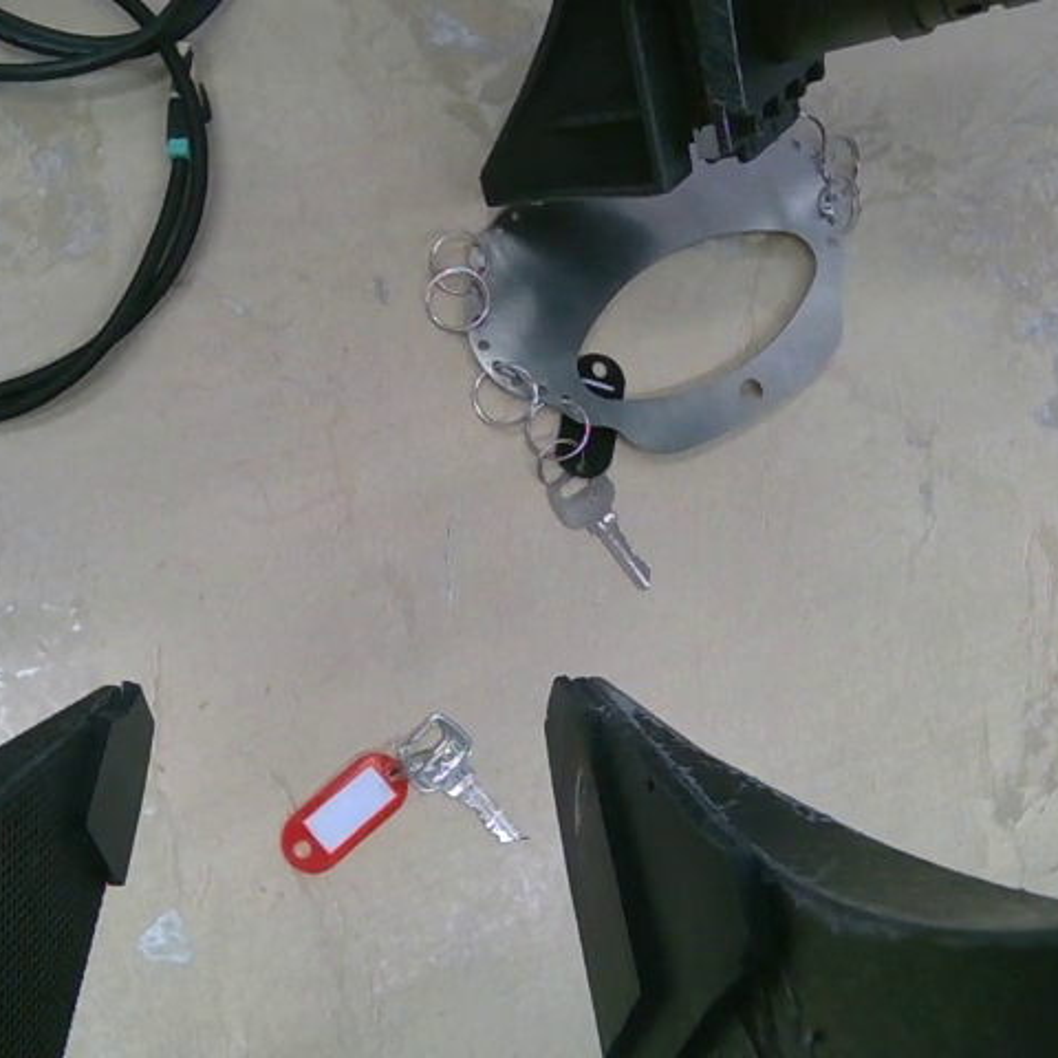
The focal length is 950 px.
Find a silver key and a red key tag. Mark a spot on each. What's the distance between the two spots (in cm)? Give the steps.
Silver key: at (580, 508), depth ≈ 35.1 cm
Red key tag: at (353, 803), depth ≈ 32.2 cm
Gap in the image plane ≈ 13.1 cm
Depth gap = 35.1 - 32.2 = 2.9 cm
Total distance = sqrt(gap in the image plane^2 + depth gap^2) = sqrt(13.1^2 + 2.9^2) = 13.4 cm
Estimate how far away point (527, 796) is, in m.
0.34
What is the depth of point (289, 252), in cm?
34.0
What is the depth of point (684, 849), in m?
0.09
